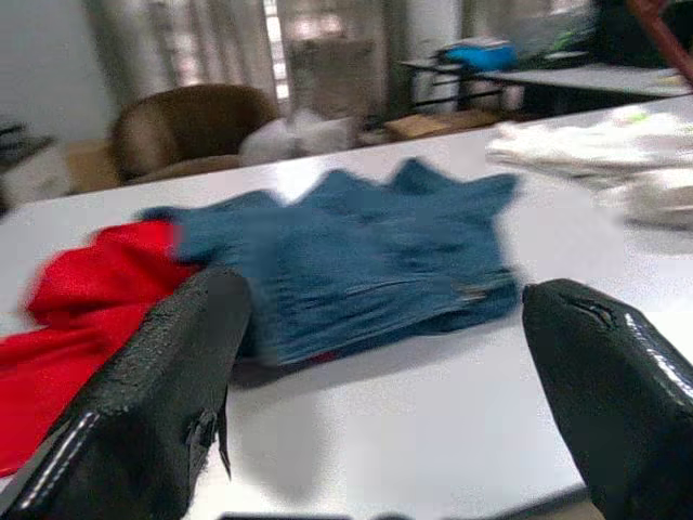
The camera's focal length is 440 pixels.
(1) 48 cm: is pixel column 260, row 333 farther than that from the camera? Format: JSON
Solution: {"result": false}
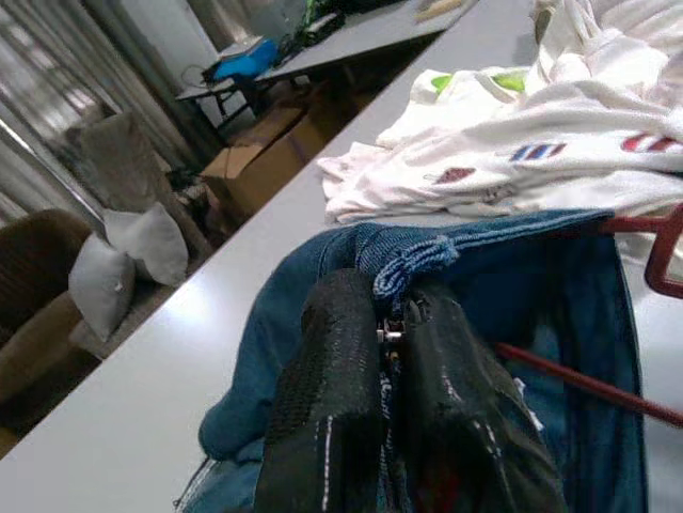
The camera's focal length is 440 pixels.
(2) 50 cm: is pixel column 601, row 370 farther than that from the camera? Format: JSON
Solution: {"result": false}
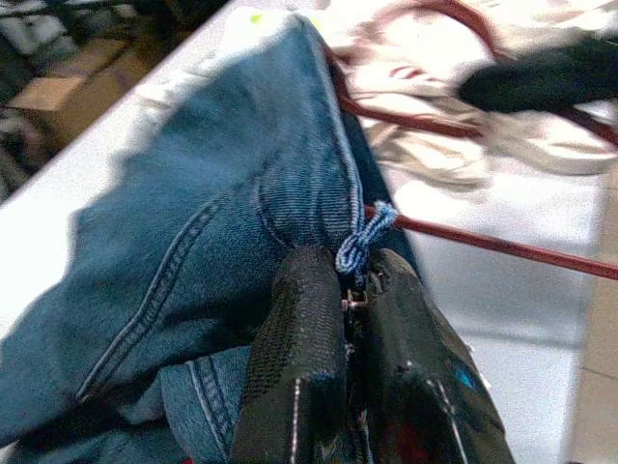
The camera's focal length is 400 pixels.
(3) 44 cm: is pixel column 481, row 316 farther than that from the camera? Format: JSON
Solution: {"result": false}
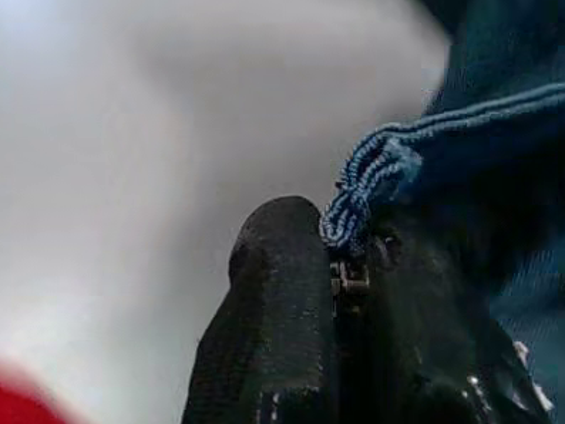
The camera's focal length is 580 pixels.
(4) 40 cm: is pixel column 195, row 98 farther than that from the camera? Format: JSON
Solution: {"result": false}
